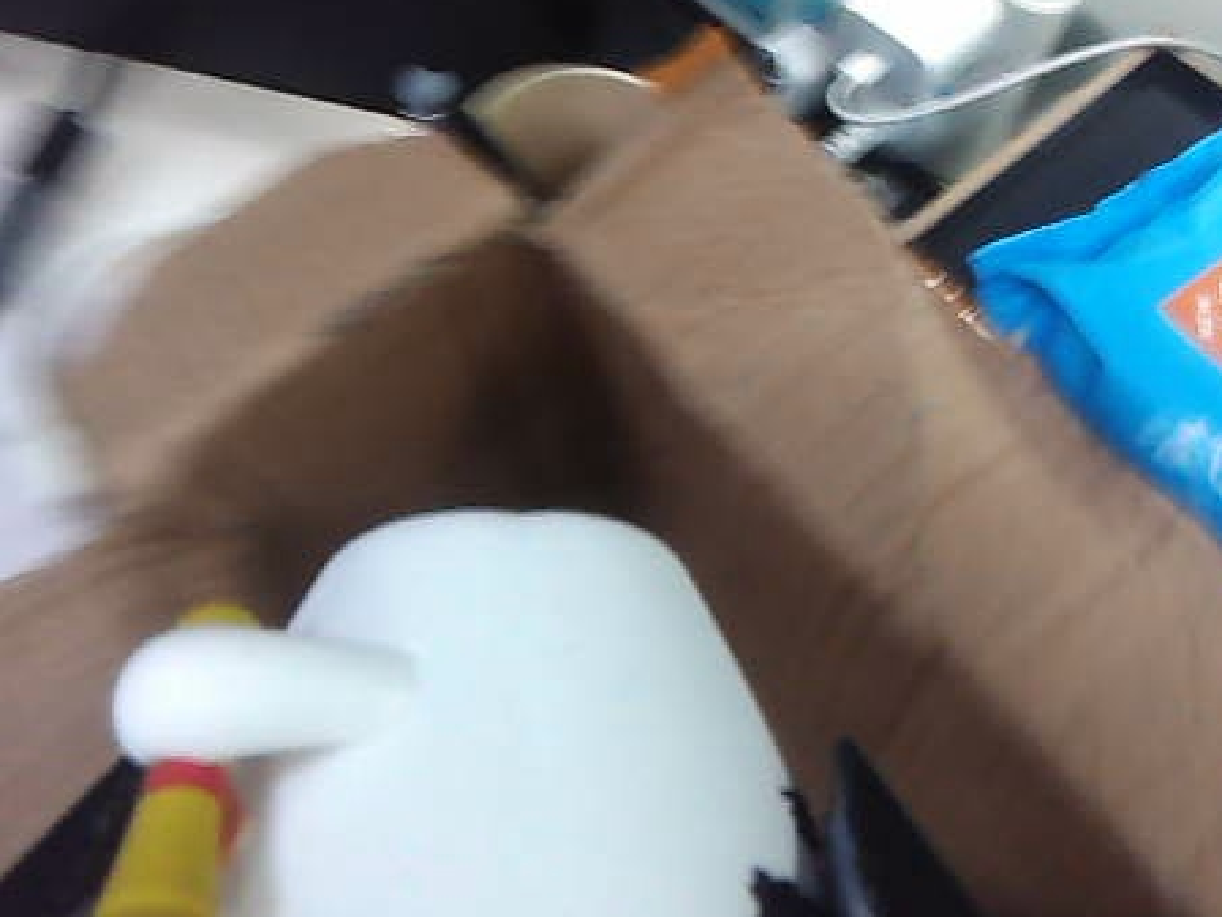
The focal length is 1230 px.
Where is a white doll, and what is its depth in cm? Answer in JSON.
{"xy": [529, 752], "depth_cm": 8.1}
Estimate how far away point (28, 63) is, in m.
0.47
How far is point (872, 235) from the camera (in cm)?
25.1
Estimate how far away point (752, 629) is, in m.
0.26
